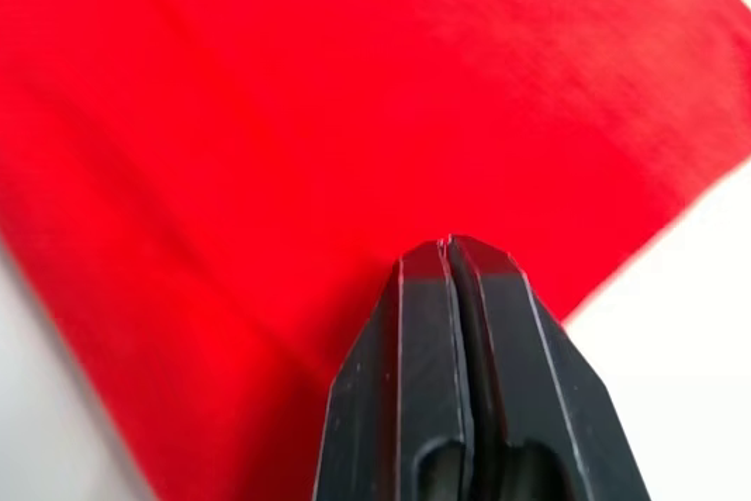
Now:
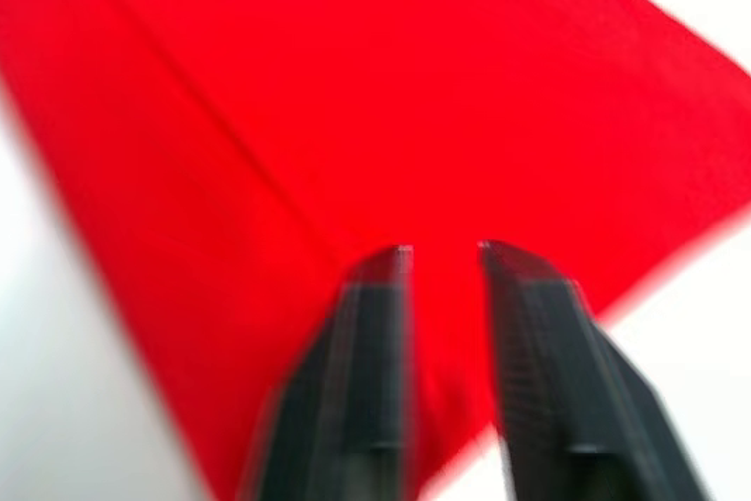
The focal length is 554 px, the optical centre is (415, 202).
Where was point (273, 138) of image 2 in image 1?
[218, 33]
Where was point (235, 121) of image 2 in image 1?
[164, 5]
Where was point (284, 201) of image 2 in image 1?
[236, 120]
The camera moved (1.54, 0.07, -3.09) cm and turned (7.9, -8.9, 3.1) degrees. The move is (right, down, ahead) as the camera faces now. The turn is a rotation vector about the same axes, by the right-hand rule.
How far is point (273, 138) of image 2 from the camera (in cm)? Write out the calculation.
Match in image 1: (218, 33)
Lens distortion: small
With the camera's turn undone = (218, 33) rotated by (-7.9, 8.9, -3.1) degrees = (309, 127)
Shift in x = 309 - 273 = 36 px
Pixels from centre = 309 - 415 = -106 px
Depth = (focal length × move right - pixels from centre × move ahead) / shift = (554 × 1.54 - (-106) × (-3.09)) / 36 = (853.16 - 327.54) / 36 = 525.62 / 36 = 14.6 cm
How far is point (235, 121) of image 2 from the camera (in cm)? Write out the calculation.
Match in image 1: (164, 5)
Lens distortion: small
With the camera's turn undone = (164, 5) rotated by (-7.9, 8.9, -3.1) degrees = (261, 106)
Shift in x = 261 - 235 = 26 px
Pixels from centre = 261 - 415 = -154 px
Depth = (focal length × move right - pixels from centre × move ahead) / shift = (554 × 1.54 - (-154) × (-3.09)) / 26 = (853.16 - 475.86) / 26 = 377.3 / 26 = 14.5 cm
